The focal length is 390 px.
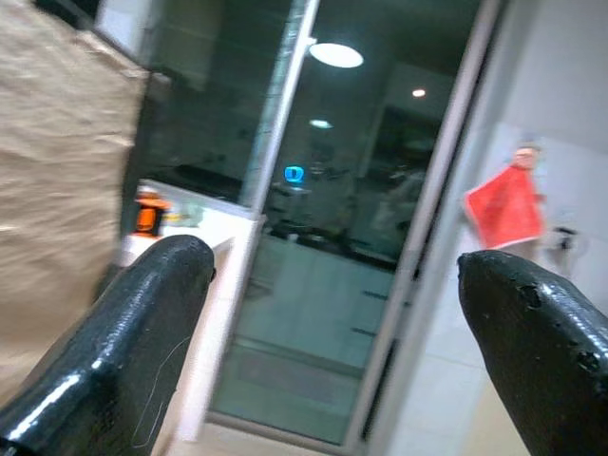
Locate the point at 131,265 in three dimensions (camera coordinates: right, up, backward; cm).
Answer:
(-3.4, -0.8, -7.6)

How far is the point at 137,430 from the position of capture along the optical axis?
0.066 m

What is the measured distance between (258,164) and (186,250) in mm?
1208

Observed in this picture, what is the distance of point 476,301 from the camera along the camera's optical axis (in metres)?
0.091

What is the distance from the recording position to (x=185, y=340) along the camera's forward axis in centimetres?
8.8

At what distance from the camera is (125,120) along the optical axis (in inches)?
19.88

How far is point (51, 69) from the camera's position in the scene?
0.357 m

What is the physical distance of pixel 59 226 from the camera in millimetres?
414

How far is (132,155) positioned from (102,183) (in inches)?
3.29

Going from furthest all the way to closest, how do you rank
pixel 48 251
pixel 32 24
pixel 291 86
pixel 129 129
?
pixel 291 86 → pixel 129 129 → pixel 48 251 → pixel 32 24

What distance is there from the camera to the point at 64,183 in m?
0.405

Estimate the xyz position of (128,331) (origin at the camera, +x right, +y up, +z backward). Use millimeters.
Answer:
(-28, -17, -61)

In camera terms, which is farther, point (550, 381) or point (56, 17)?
point (56, 17)

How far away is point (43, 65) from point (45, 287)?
0.752 feet

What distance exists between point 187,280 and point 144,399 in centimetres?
2.5

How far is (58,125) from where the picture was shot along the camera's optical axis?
0.379 m

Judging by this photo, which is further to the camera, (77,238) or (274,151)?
(274,151)

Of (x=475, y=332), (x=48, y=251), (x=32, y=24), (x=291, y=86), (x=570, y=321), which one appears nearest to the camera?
(x=570, y=321)

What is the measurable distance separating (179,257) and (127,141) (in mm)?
505

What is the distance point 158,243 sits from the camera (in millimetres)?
85

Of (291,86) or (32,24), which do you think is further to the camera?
(291,86)

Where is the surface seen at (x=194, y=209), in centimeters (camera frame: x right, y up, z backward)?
(-30.9, 4.1, -109.4)

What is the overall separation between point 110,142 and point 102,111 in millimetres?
44
